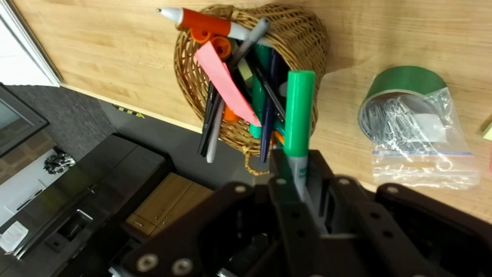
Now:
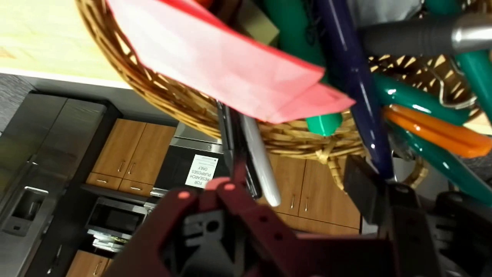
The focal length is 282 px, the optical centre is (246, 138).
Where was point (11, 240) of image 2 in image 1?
[46, 254]
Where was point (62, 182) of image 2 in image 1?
[104, 216]
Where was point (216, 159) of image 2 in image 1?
hidden
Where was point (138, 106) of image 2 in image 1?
[191, 165]
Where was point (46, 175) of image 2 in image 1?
[96, 205]
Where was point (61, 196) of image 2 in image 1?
[99, 228]
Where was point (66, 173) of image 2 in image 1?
[111, 209]
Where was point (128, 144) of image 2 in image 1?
[171, 197]
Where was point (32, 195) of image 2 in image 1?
[79, 219]
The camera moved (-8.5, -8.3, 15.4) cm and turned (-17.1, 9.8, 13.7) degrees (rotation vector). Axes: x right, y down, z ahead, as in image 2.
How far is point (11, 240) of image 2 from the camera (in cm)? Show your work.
Same point in image 1: (46, 254)
Lens distortion: small
Without the rotation = (46, 254) rotated by (17.1, -9.8, -13.7) degrees = (16, 223)
Disparity in y = 223 - 240 = -17 px
Pixels from centre = 223 - 138 = 85 px
Depth = (focal length × move down - pixels from centre × move ahead) / disparity = (282 × (-8.3) - 85 × 15.4) / (-17) = (-2340.6 - 1309) / (-17) = -3649.6 / (-17) = 214.7 cm
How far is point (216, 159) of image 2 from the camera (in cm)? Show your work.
Same point in image 1: hidden, so can't triangulate
Depth by eye ≈ 239.8 cm
